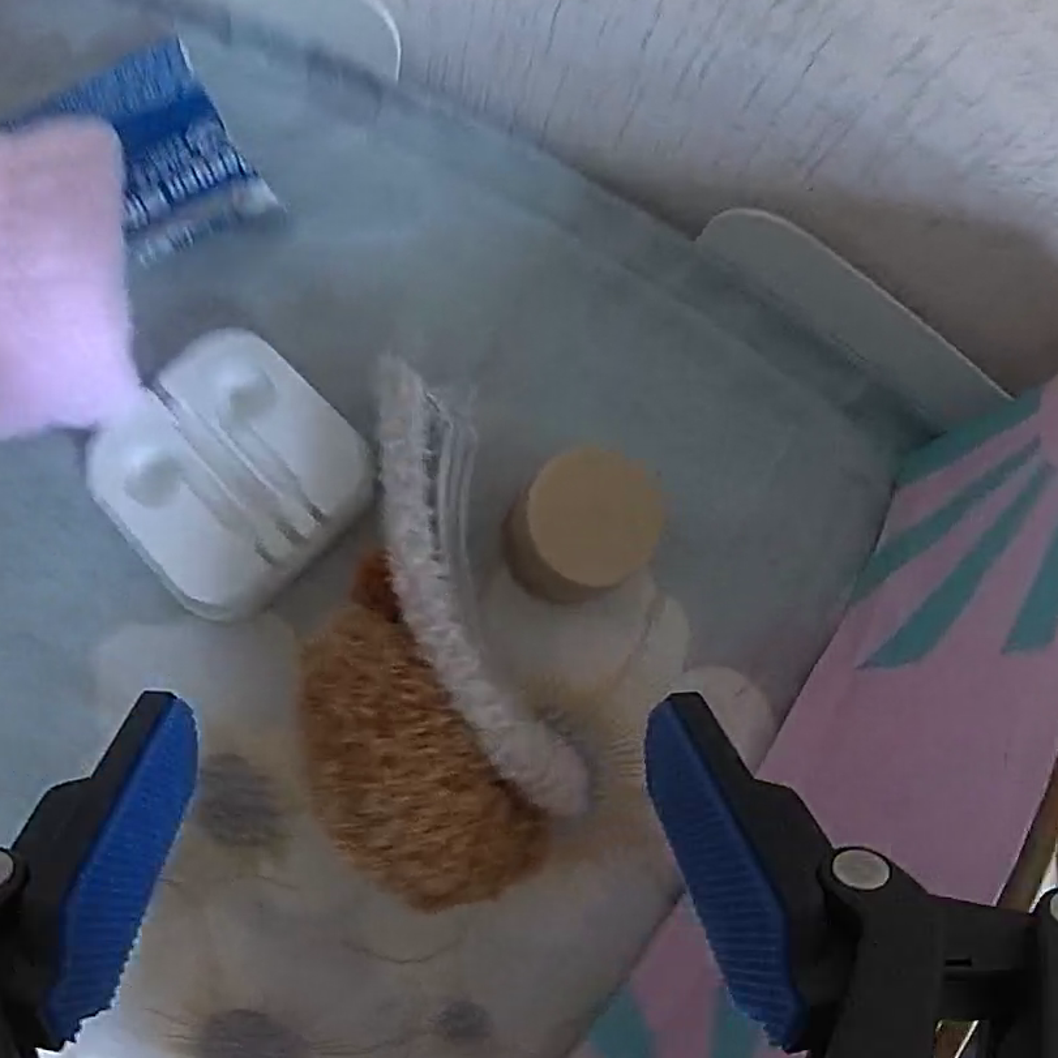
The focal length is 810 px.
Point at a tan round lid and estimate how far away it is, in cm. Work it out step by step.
Pixel: (583, 525)
Edges: (540, 593), (632, 462)
Span in pixels = √((632 - 540)² + (593 - 462)²) = 160 px
Real span ≈ 3.8 cm
Distance = focal length · real span / span in pixels = 810 · 3.8 / 160 = 19.2 cm
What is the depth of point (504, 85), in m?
0.22
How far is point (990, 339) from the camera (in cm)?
18.9
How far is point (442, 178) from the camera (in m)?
0.21
